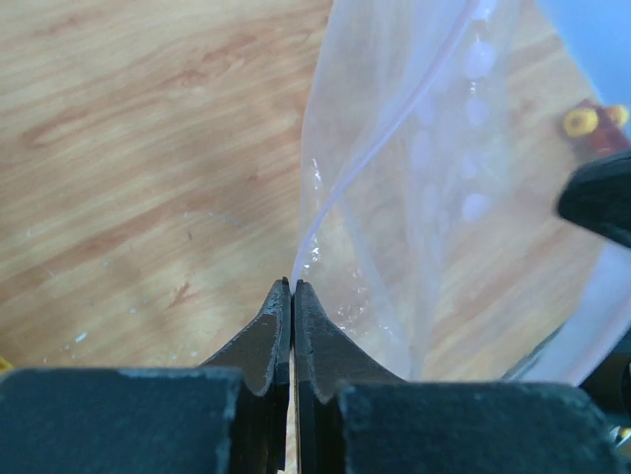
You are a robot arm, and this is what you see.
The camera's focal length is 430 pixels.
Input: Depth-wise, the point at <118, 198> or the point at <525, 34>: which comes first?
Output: point at <118, 198>
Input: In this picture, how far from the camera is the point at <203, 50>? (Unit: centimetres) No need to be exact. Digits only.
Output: 37
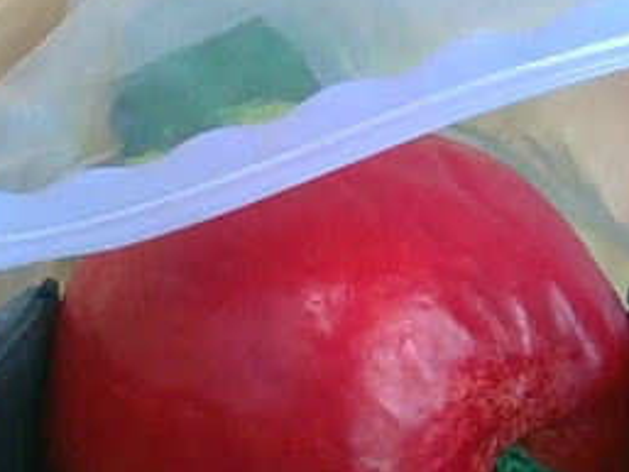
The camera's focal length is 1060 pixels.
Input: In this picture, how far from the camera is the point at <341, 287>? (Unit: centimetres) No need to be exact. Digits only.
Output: 11
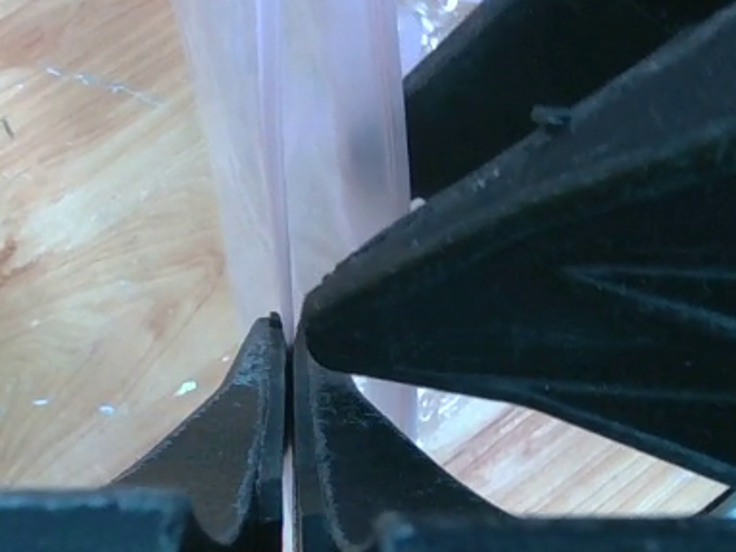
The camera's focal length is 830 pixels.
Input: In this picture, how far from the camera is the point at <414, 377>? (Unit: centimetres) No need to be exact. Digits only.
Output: 11
